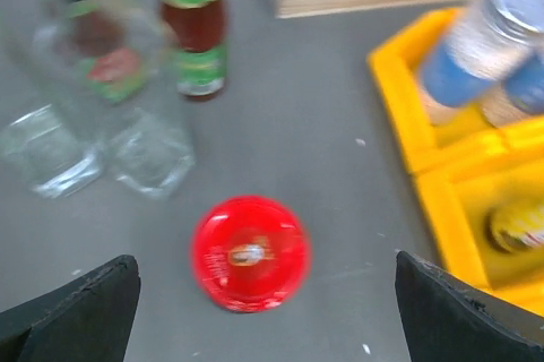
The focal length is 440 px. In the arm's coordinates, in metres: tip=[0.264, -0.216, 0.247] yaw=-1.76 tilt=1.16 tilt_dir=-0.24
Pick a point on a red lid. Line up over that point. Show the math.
Red lid: at (250, 249)
Where the gripper would land: (244, 292)
Offset right in the picture ≈ 0.003 m
Offset up in the picture ≈ 0.024 m
Picture right, in the arm's axes = (cos(yaw), sin(yaw)) = (cos(-1.76), sin(-1.76)) = (-0.188, -0.982)
Picture up, in the arm's axes = (-sin(yaw), cos(yaw)) = (0.982, -0.188)
Move = offset right × picture right + offset up × picture up = 0.003 × (-0.188, -0.982) + 0.024 × (0.982, -0.188) = (0.023, -0.007) m
Target = tip + move = (0.264, -0.216) + (0.023, -0.007) = (0.287, -0.223) m
Length of the move = √(0.023² + (-0.007)²) = 0.024 m
Lined up before the move (within 0.02 m)? 0.024 ≥ 0.02, so no
